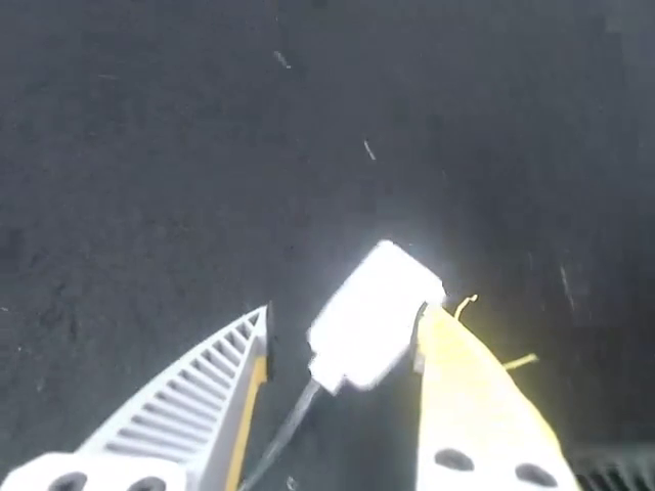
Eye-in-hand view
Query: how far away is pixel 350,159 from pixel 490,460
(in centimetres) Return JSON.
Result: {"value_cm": 15.7}
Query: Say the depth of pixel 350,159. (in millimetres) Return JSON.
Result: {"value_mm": 213}
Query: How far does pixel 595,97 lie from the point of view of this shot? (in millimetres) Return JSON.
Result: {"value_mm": 236}
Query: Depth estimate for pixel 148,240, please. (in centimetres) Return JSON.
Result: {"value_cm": 19.3}
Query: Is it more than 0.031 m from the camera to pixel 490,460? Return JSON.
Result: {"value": true}
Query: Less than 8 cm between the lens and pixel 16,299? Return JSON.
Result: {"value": false}
